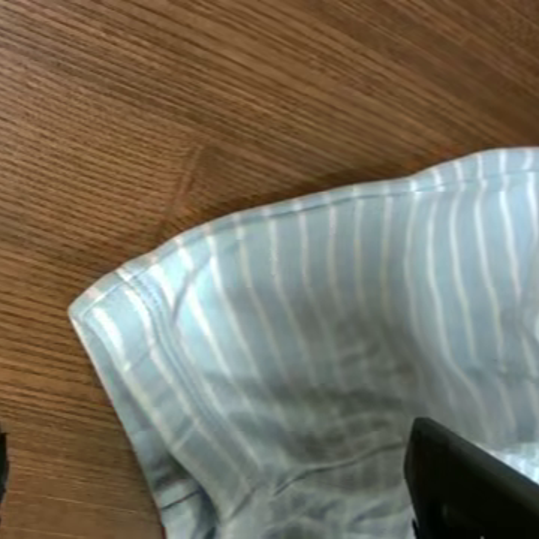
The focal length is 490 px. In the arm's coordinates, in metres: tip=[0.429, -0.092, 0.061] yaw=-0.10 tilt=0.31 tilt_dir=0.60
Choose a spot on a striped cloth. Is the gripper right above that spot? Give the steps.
Striped cloth: at (434, 294)
Spot straight below the gripper: (160, 326)
Gap right in the image ≈ 0.108 m
Gap up in the image ≈ 0.002 m
Image right, in the arm's axes = (cos(yaw), sin(yaw)) = (cos(-0.10), sin(-0.10)) = (0.995, -0.100)
Image up, in the arm's axes = (-sin(yaw), cos(yaw)) = (0.100, 0.995)
Move = gap right × image right + gap up × image up = 0.108 × (0.995, -0.100) + 0.002 × (0.100, 0.995) = (0.108, -0.009) m
Target = tip + move = (0.429, -0.092) + (0.108, -0.009) = (0.537, -0.101) m
Length of the move = √(0.108² + (-0.009)²) = 0.108 m
Lined up (within 0.02 m)? 0.108 ≥ 0.02, so no
